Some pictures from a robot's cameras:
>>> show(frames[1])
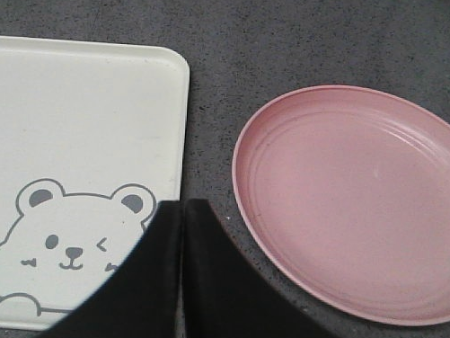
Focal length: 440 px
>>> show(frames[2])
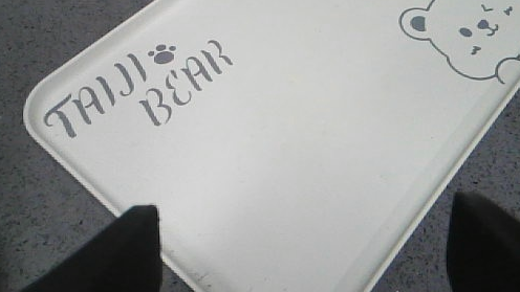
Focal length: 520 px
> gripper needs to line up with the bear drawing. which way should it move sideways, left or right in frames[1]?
Left.
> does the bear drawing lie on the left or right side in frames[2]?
Right.
